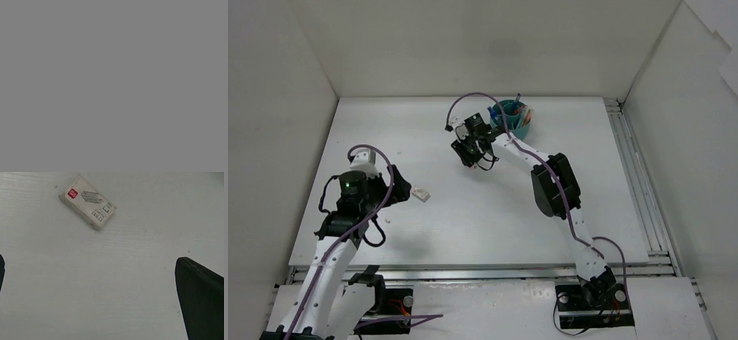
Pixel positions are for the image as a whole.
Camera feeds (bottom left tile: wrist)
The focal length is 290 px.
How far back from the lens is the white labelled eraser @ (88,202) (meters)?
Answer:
0.291 meters
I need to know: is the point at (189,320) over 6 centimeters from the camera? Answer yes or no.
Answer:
yes
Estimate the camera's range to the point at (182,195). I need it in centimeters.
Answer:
35.1 centimeters
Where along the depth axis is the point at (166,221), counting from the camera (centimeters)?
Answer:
34.2 centimeters
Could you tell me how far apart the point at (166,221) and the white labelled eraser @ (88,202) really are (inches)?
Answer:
4.1 inches
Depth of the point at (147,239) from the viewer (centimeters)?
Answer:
33.2 centimeters
